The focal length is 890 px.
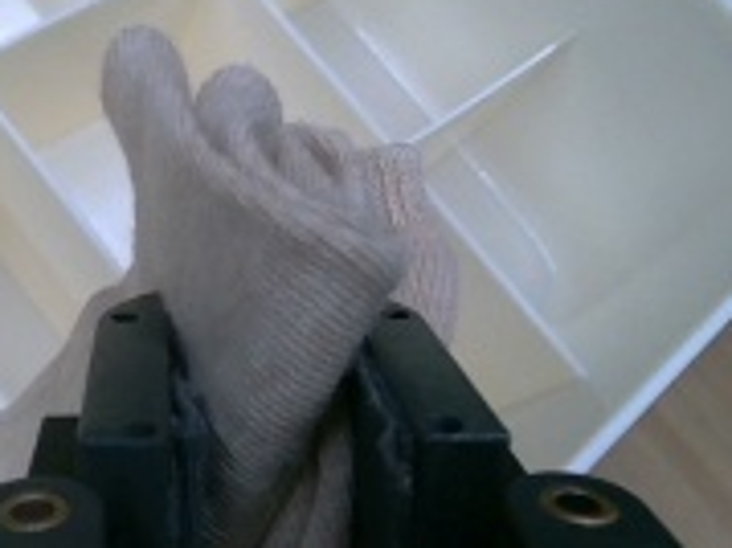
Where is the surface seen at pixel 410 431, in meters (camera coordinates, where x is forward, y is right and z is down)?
(0.076, 0.003, 0.013)

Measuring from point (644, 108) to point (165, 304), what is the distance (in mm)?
151

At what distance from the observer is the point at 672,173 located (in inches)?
8.55

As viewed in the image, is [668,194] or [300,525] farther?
[668,194]

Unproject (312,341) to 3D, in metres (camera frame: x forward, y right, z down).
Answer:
(0.085, -0.005, 0.006)

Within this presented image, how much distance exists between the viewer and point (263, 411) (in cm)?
8.5

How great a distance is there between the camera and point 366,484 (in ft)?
0.273

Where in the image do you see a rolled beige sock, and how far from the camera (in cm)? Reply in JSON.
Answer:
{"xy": [263, 284], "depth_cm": 8.5}

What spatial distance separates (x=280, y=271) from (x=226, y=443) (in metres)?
0.017

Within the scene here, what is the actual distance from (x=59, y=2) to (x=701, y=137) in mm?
152

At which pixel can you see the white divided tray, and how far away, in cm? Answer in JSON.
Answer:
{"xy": [725, 75], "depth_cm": 20.1}

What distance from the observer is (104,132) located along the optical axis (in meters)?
0.208

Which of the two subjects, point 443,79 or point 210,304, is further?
point 443,79

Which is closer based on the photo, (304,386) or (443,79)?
(304,386)

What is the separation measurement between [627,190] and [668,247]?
17 millimetres

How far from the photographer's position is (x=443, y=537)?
75 millimetres

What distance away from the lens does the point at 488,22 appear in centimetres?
22.8

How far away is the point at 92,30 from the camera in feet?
0.572

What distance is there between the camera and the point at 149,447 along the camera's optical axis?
0.069m
